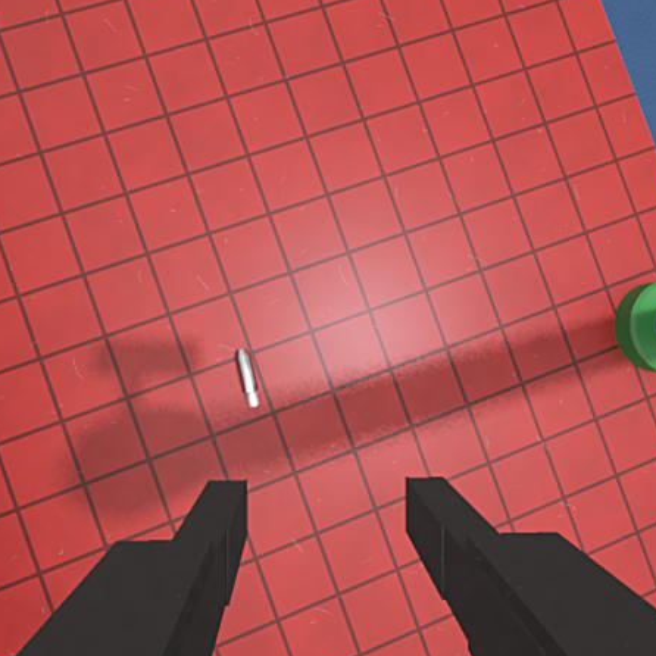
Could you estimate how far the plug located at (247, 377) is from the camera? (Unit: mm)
Maybe 321 millimeters.

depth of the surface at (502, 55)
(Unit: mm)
I'd say 380 millimeters.

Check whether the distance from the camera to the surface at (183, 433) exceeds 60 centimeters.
No.

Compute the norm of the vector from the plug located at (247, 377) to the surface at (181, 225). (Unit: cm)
Approximately 15.0 centimeters.

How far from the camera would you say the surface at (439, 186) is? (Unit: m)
That's 0.366 meters.

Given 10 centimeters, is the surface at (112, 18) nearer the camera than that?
No.

